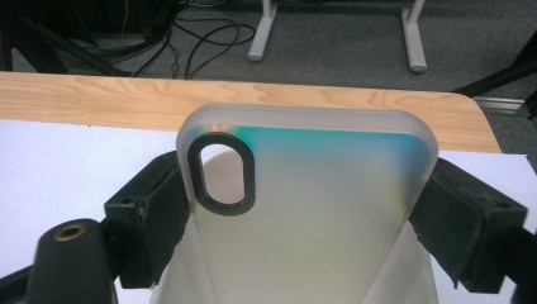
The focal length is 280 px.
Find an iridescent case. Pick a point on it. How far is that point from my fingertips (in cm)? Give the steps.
Where the fingertips would meet: pixel (289, 167), depth ≈ 11.2 cm
Iridescent case: pixel (293, 243), depth ≈ 8.9 cm
Ahead = object depth - fingertip depth = 8.9 - 11.2 = -2.3 cm
Right of the fingertips ≈ -0.1 cm
Down from the fingertips ≈ 2.4 cm
Straight-line distance = √(ahead² + right² + down²) = √((-2.3)² + (-0.1)² + 2.4²) = 3.3 cm
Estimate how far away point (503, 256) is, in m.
0.065
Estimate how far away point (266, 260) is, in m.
0.094
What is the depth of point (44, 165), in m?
0.249
